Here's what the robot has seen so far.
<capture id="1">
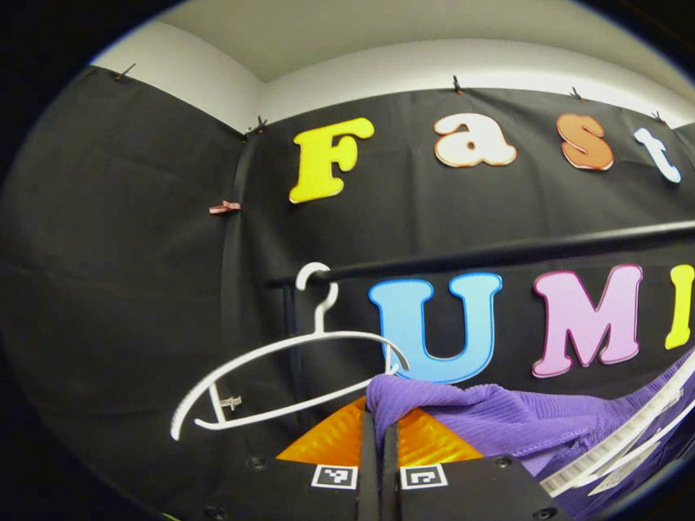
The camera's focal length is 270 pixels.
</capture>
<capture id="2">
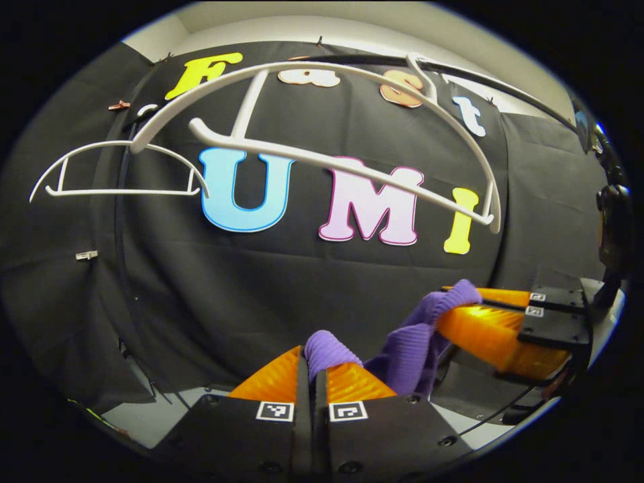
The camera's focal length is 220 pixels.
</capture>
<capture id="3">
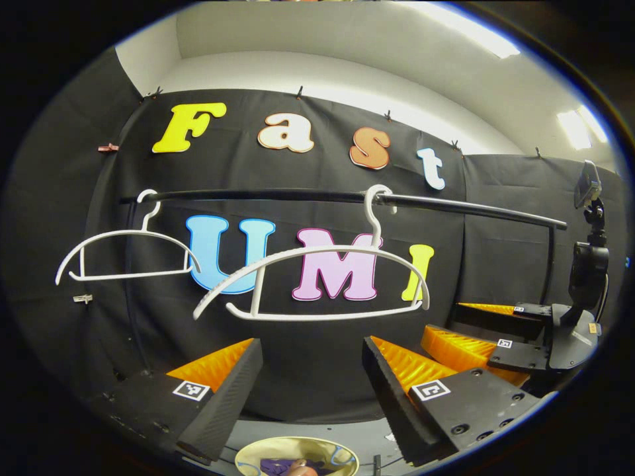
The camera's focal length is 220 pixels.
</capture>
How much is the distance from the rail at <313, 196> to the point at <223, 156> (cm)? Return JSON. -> {"estimate_cm": 66}
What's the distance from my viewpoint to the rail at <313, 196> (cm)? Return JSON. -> {"estimate_cm": 28}
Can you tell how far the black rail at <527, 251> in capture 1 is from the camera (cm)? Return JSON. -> {"estimate_cm": 16}
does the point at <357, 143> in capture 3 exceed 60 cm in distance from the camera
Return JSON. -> {"estimate": true}
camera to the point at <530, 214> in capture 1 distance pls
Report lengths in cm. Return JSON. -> {"estimate_cm": 55}
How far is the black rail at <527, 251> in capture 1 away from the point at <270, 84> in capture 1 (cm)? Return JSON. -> {"estimate_cm": 166}
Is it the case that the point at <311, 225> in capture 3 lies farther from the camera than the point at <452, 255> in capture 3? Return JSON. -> {"estimate": false}
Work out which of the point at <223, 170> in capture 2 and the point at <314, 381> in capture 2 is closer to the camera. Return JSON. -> {"estimate": "point at <314, 381> in capture 2"}
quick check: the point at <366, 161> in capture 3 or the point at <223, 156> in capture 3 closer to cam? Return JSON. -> {"estimate": "point at <223, 156> in capture 3"}
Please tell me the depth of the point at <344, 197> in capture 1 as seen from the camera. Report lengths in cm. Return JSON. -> {"estimate_cm": 76}
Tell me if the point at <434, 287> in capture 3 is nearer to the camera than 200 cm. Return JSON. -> {"estimate": true}
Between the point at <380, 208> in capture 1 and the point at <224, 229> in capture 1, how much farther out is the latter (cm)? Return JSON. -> {"estimate_cm": 20}
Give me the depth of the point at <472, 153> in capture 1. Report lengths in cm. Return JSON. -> {"estimate_cm": 64}
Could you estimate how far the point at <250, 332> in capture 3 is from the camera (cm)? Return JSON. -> {"estimate_cm": 67}
